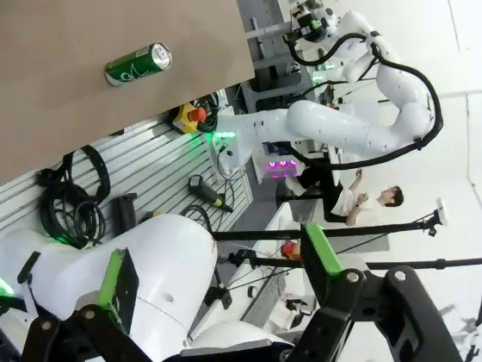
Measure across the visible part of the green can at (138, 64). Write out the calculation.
Physical size: about 4.7 cm
Edge pixels: (134, 52), (142, 77)
Apparent size = sqrt((142 - 134)^2 + (77 - 52)^2) = 26 px
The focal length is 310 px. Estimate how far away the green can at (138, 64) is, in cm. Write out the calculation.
Distance = focal length * physical size / apparent size = 310 * 4.7 / 26 = 56.0 cm
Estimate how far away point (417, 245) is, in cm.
274.8
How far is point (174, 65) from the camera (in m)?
0.763
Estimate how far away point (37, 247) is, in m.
0.442
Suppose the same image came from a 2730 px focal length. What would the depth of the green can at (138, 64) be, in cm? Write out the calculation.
Distance = focal length * physical size / apparent size = 2730 * 4.7 / 26 = 493.5 cm
